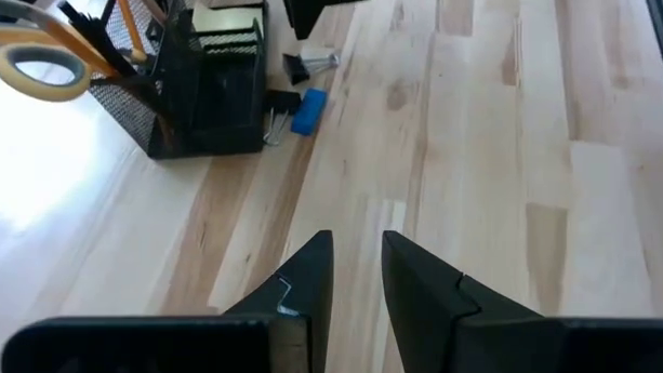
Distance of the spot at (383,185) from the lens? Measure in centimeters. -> about 29.8cm
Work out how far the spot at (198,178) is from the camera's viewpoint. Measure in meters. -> about 0.310m
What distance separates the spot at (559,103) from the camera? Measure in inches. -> about 13.0in
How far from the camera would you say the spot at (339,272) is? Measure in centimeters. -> about 26.5cm
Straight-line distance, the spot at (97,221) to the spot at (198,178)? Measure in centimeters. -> about 9.0cm
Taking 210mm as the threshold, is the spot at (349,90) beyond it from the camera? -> yes
